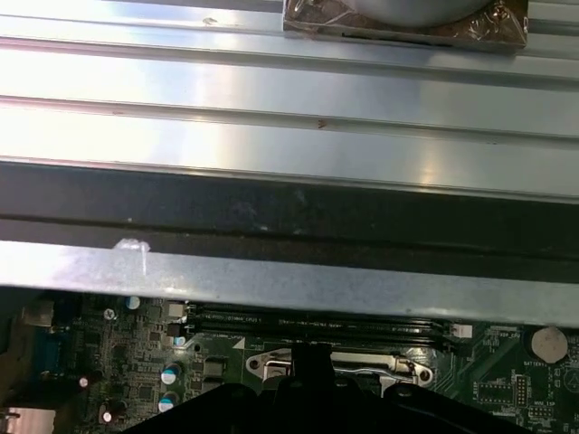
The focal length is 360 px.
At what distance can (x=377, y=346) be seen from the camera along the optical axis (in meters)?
0.197

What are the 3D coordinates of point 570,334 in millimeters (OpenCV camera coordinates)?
(159, 64, 200)

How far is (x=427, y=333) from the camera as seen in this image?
19.6 cm

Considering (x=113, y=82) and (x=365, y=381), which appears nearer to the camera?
(x=365, y=381)

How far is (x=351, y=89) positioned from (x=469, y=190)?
103mm

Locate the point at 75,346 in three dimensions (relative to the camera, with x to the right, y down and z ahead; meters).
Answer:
(-0.117, 0.070, 0.197)

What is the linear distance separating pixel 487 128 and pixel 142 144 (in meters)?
0.229

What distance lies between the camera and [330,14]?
0.760 feet

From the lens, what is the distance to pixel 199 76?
0.780 ft

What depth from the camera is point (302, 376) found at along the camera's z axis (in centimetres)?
11.9

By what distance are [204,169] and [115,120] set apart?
68 millimetres

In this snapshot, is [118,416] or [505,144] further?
[505,144]

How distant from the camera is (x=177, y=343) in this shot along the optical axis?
0.627ft

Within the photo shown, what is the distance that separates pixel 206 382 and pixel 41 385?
86 millimetres

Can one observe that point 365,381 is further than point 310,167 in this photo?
No

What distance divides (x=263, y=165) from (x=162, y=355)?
0.129 m

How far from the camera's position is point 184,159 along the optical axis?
233 millimetres

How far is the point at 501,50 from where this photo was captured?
237mm

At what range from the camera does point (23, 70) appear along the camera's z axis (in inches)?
9.21

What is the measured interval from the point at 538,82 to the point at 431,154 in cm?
9.0

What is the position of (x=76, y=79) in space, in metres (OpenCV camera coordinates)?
(-0.139, -0.094, 0.235)
